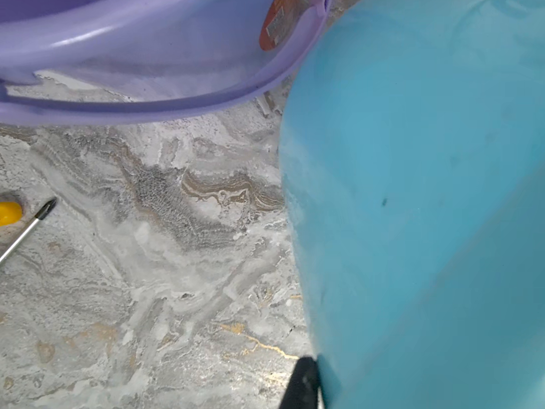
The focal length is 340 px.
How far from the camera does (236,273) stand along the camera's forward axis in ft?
0.881

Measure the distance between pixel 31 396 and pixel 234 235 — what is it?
7.04 inches

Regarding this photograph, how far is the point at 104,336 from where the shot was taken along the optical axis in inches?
10.99

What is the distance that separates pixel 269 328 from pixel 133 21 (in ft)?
0.716

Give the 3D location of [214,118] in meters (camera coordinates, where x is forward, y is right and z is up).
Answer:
(0.270, -0.042, 0.062)

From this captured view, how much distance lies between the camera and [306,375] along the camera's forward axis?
86 mm

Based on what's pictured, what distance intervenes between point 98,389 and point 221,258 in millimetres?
125

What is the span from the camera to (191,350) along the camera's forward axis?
273 millimetres

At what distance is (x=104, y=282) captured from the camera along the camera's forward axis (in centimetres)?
27.8

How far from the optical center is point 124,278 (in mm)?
277

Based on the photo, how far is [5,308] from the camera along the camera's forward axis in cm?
28.3

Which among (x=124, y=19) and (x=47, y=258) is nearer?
(x=124, y=19)

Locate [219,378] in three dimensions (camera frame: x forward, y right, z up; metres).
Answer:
(0.271, -0.037, -0.122)

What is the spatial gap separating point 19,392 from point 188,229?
0.521 feet

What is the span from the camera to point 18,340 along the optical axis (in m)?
0.283

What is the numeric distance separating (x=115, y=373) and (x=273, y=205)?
164mm

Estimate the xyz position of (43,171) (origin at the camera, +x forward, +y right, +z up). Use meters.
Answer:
(0.280, -0.162, 0.024)

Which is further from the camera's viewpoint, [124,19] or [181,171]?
[181,171]

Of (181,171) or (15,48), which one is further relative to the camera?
(181,171)

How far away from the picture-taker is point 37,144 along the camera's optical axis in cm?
28.0

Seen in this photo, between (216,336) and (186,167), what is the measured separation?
4.83 inches
